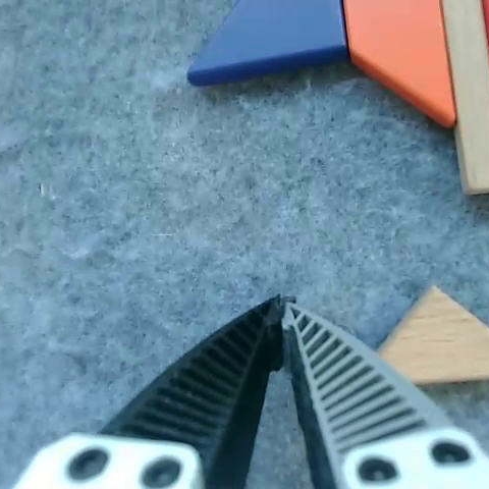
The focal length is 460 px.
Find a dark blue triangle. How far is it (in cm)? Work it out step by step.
Position in the image: (267, 36)
Endpoints: (208, 45), (343, 24)
Span in the image = √((343 - 208)² + (45 - 24)²) = 137 px
Physical span ≈ 3.7 cm
Distance from the camera = focal length × physical span / span in the image = 460 × 3.7 / 137 = 12.4 cm
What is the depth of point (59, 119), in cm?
14.1
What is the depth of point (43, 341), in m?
0.14
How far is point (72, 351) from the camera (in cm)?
13.6
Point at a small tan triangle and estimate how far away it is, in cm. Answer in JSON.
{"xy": [438, 345], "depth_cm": 11.5}
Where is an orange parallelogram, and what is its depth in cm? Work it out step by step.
Position in the image: (395, 36)
Endpoints: (360, 68), (447, 57)
Span in the image = √((447 - 360)² + (68 - 57)²) = 88 px
Physical span ≈ 2.2 cm
Distance from the camera = focal length × physical span / span in the image = 460 × 2.2 / 88 = 11.5 cm
